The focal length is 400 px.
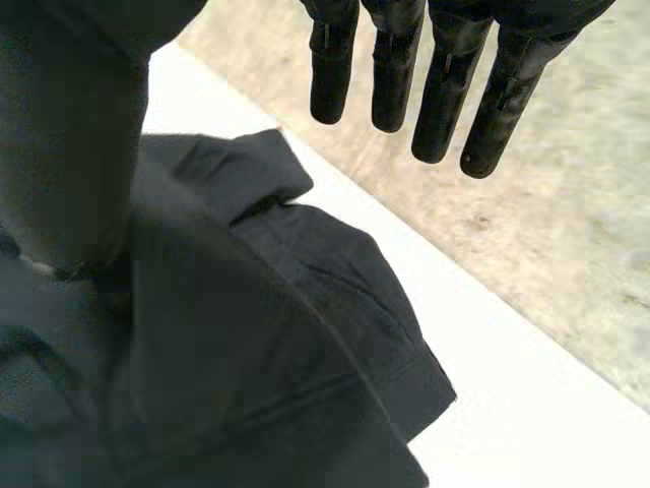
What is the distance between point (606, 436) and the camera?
0.425 metres

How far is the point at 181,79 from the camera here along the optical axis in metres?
0.664

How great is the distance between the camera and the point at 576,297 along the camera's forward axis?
1.740 feet

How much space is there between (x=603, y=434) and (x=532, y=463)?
0.505 ft

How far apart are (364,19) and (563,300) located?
0.495 m

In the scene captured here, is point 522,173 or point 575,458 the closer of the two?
point 575,458

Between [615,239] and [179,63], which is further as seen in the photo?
[179,63]

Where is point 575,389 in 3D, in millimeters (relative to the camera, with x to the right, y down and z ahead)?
(303, 178, 473)

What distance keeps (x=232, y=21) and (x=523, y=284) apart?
0.667 m

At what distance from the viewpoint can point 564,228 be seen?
0.521 meters

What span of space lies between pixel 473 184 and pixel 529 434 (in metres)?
0.331

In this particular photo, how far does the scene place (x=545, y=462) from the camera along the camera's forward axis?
34.4 cm

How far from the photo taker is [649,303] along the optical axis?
19.27 inches

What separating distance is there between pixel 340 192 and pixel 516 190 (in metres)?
0.245

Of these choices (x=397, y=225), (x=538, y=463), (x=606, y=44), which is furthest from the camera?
(x=397, y=225)

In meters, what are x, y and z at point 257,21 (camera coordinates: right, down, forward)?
(-0.113, -0.386, 0.701)

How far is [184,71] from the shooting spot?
0.706 m

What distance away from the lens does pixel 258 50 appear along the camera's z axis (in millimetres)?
713

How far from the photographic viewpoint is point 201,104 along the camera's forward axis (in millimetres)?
622

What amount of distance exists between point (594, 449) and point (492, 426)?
0.139 meters

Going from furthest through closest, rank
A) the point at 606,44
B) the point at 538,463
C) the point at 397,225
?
1. the point at 397,225
2. the point at 606,44
3. the point at 538,463

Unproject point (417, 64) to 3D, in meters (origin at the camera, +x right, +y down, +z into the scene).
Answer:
(0.139, -0.254, 0.574)

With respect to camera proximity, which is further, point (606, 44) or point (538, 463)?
point (606, 44)
